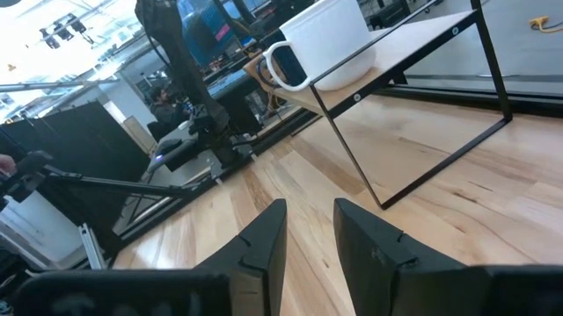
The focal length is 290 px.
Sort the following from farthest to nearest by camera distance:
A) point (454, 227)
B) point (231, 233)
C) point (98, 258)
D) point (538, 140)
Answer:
1. point (98, 258)
2. point (231, 233)
3. point (538, 140)
4. point (454, 227)

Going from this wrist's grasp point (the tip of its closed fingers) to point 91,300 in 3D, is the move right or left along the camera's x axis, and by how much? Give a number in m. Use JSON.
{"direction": "left", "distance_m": 0.034}

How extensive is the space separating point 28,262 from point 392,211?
905 millimetres

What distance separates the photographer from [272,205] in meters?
0.10

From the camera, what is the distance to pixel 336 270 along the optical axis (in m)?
0.31

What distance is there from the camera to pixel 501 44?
2.46 metres

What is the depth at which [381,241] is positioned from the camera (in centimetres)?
7.0

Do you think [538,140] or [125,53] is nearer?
[538,140]

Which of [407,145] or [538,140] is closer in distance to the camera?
[538,140]

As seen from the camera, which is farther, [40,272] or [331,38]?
[40,272]

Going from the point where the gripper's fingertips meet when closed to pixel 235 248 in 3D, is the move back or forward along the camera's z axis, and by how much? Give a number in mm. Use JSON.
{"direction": "back", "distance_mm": 44}

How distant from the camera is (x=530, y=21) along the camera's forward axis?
2499 mm

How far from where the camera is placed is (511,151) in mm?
314

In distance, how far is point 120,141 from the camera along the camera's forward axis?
3713 mm

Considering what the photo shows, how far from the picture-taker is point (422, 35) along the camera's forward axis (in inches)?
12.97

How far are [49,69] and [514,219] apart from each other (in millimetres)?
4608

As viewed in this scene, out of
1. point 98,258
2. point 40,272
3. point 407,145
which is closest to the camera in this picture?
point 407,145

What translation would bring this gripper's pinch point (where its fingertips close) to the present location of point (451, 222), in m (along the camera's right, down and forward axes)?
(0.159, 0.045, 0.173)

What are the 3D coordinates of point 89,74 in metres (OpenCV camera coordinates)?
(-2.494, -1.093, 3.655)

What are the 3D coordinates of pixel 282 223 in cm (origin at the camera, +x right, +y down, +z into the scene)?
(0.0, 1.9, 8.2)

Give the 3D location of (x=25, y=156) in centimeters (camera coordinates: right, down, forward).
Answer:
(-53.4, -0.4, 58.7)

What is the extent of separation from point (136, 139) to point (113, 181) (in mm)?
3593

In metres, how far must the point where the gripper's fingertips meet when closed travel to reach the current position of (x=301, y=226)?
0.31

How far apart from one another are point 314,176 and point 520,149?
11.06 inches

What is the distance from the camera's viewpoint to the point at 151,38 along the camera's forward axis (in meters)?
0.58

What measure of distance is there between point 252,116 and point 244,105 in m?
0.05

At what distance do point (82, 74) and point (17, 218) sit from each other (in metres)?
1.85
